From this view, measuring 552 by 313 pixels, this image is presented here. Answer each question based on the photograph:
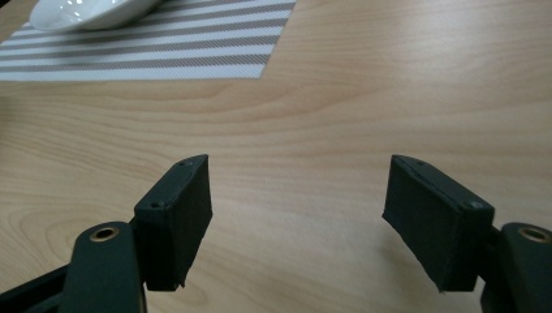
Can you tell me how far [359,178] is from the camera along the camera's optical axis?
140mm

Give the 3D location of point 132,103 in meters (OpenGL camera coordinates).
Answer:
(-0.119, 0.043, -0.234)

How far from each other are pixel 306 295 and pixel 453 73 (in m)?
0.141

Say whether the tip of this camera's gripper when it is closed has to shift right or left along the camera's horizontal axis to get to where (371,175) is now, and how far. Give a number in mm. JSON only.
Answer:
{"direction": "right", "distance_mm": 38}

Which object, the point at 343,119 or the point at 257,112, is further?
the point at 257,112

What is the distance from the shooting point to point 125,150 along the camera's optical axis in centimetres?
20.4

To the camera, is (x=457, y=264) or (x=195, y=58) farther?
(x=195, y=58)

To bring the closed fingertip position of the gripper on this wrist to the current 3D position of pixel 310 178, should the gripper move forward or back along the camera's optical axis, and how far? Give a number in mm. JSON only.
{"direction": "forward", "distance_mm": 36}

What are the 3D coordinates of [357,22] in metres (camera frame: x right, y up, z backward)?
(0.059, 0.097, -0.204)

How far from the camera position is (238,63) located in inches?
8.58

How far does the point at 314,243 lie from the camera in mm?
129

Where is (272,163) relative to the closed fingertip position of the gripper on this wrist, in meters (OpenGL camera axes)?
(-0.010, 0.002, -0.047)

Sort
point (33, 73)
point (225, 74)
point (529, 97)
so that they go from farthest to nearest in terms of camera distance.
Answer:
1. point (33, 73)
2. point (225, 74)
3. point (529, 97)

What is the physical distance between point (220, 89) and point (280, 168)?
0.088m

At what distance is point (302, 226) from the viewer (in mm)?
135

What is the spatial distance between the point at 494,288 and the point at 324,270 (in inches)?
2.69

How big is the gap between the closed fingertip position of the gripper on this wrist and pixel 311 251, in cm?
4.0

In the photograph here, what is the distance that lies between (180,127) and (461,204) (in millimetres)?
177

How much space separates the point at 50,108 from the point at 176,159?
0.183 m

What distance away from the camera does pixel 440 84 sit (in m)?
0.156

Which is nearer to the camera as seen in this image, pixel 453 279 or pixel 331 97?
pixel 453 279

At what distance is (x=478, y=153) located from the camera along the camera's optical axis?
0.129 meters

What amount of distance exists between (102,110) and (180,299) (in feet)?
0.606

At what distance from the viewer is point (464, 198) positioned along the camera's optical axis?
6.8 centimetres

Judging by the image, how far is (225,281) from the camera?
13.2 cm

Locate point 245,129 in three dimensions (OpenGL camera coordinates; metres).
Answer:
(-0.019, 0.017, -0.180)

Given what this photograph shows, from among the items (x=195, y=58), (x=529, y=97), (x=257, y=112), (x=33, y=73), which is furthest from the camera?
(x=33, y=73)
